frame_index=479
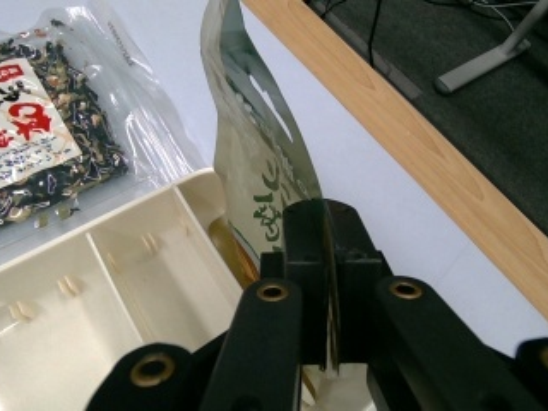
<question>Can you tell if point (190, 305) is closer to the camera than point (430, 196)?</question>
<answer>yes</answer>
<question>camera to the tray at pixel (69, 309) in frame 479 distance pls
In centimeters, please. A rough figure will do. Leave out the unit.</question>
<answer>22</answer>
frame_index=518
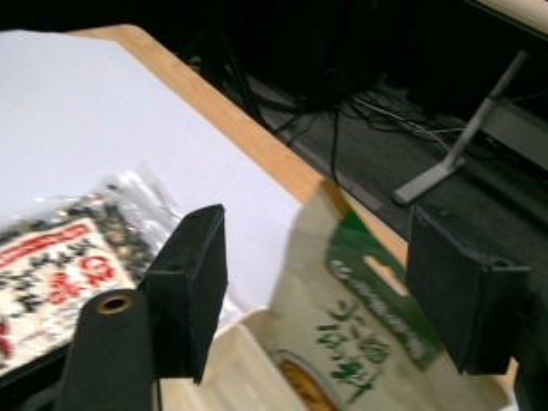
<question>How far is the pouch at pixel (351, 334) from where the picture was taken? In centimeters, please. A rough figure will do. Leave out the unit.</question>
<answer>21</answer>
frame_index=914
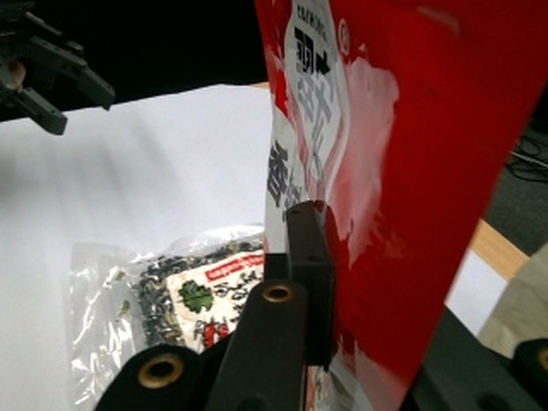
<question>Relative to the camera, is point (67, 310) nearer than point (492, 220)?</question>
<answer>yes</answer>
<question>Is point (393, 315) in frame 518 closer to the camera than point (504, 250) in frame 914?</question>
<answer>yes</answer>
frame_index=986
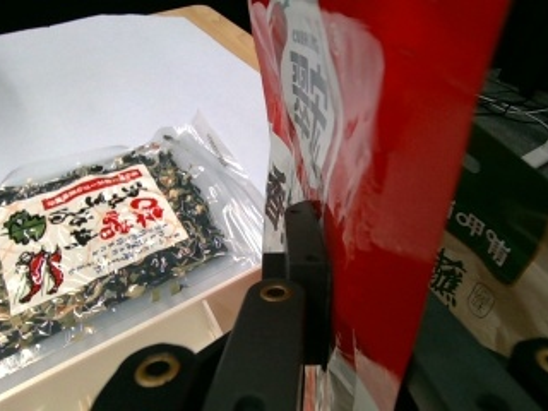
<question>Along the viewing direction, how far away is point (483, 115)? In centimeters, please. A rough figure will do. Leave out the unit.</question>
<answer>163</answer>
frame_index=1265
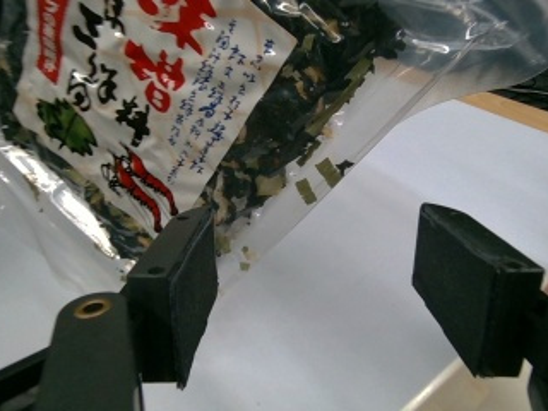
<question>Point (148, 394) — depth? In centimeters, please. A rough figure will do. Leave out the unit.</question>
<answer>21</answer>
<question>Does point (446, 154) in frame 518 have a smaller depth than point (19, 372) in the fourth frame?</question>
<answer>no</answer>
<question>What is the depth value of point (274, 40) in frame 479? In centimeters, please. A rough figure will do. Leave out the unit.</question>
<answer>34</answer>
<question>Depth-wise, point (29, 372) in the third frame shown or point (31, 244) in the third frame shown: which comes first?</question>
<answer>point (29, 372) in the third frame shown</answer>
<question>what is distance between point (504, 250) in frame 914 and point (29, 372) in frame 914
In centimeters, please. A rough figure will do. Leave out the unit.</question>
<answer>48</answer>
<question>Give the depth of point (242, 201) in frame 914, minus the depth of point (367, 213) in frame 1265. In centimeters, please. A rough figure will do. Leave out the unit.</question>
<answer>15</answer>
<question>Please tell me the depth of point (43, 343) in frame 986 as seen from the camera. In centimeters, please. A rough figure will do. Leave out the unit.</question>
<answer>23</answer>
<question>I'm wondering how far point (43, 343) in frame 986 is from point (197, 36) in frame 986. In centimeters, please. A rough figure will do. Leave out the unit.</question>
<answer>46</answer>
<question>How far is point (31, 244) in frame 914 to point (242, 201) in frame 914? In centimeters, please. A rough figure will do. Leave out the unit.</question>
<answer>22</answer>
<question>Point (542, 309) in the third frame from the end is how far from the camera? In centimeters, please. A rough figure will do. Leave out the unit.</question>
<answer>20</answer>
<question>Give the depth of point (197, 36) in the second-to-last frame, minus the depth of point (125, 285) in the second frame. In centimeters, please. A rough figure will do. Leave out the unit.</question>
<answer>24</answer>
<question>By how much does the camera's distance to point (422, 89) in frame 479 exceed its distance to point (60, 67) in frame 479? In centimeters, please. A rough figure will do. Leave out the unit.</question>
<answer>102</answer>
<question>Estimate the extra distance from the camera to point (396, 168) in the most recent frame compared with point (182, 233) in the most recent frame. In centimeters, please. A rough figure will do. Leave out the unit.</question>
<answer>24</answer>
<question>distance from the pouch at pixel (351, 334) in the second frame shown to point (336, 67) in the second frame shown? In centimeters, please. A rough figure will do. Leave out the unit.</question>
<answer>158</answer>
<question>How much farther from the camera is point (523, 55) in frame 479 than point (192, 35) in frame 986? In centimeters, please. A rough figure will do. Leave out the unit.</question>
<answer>90</answer>
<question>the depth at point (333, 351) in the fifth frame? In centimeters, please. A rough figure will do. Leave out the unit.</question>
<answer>21</answer>
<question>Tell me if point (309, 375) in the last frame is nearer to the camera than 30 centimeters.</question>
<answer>yes</answer>
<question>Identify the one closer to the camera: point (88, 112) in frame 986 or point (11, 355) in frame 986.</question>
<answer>point (11, 355) in frame 986</answer>
